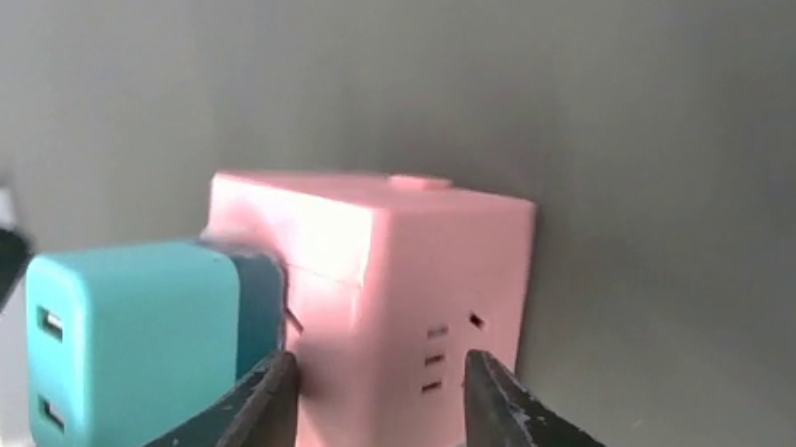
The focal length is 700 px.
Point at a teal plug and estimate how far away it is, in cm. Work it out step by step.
Pixel: (143, 332)
Edge pixels: (29, 369), (282, 344)
Apparent size = sqrt((282 - 29)^2 + (369 - 344)^2) = 254 px
Physical size: about 4.9 cm
Distance from the camera = focal length * physical size / apparent size = 700 * 4.9 / 254 = 13.5 cm
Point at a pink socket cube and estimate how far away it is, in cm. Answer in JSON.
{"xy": [408, 266], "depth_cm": 14.2}
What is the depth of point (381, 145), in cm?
21.2
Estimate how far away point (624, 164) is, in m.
0.161
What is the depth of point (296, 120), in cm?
23.8
